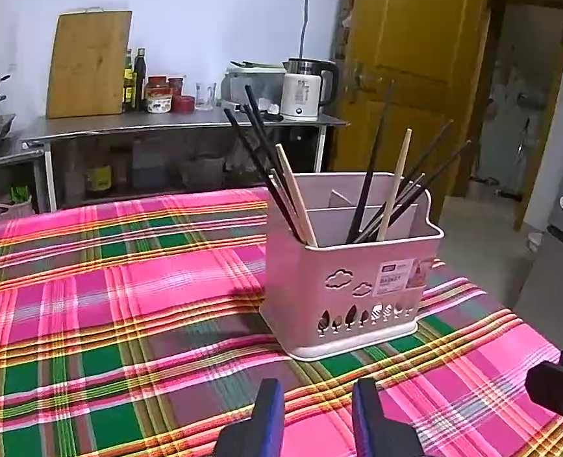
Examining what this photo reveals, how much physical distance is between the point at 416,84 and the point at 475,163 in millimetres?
2040

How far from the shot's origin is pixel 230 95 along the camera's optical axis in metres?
1.682

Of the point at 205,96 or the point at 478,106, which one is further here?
the point at 478,106

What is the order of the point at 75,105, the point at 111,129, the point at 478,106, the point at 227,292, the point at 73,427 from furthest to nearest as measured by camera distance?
the point at 478,106 → the point at 75,105 → the point at 111,129 → the point at 227,292 → the point at 73,427

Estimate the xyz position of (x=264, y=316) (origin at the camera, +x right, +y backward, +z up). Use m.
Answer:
(-0.017, -0.393, -0.088)

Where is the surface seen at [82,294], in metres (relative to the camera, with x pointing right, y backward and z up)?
(-0.221, -0.398, -0.065)

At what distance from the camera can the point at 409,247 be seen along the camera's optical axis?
1.095 feet

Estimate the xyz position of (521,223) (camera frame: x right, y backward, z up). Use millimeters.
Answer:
(1936, -2831, 100)

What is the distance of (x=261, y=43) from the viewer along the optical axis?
172.1 centimetres

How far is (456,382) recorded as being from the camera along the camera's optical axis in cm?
31.9

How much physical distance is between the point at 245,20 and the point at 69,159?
95.8cm

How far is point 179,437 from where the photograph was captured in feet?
0.821

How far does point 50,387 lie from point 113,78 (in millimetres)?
1463

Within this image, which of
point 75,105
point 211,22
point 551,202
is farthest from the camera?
point 551,202

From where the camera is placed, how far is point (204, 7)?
60.64 inches

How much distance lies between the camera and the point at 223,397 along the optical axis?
0.291 metres

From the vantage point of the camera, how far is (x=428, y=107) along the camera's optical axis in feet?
6.031

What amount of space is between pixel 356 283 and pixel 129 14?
5.108 feet

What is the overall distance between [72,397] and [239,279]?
0.231m

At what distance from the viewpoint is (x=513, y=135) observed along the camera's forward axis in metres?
3.552

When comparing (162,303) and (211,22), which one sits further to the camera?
(211,22)

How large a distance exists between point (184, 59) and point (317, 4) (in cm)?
70.2
